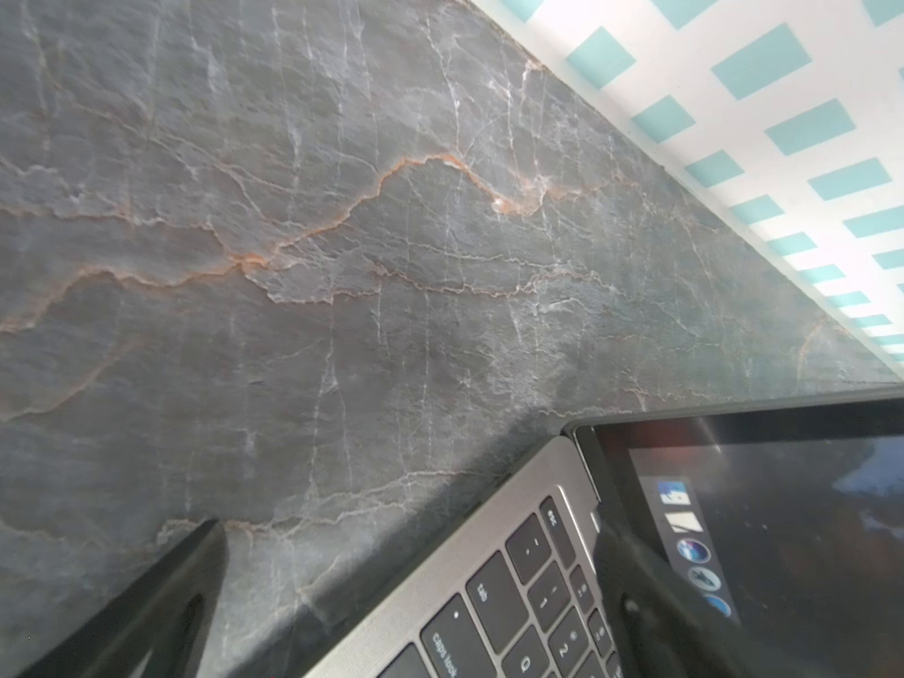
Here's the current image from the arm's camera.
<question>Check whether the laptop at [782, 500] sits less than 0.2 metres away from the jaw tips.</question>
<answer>Yes</answer>
